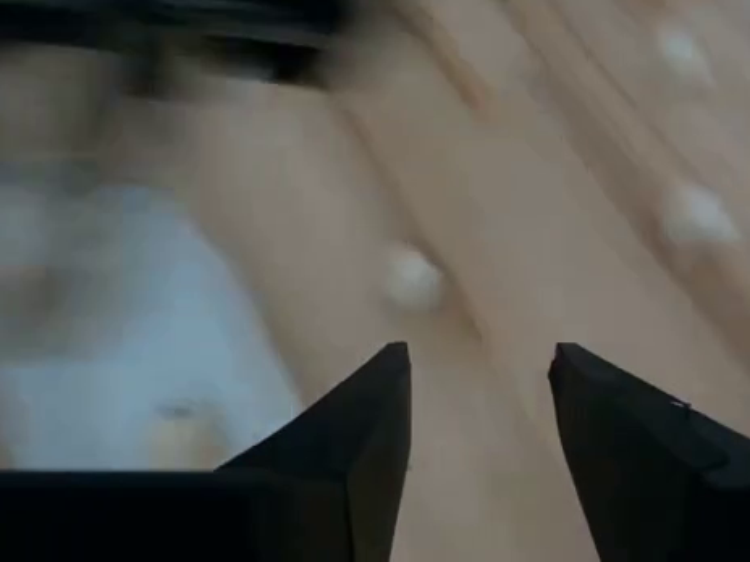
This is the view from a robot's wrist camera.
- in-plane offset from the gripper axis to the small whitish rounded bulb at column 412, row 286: 2.7 cm left, 7.0 cm down
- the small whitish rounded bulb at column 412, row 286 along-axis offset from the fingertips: 21.7 cm
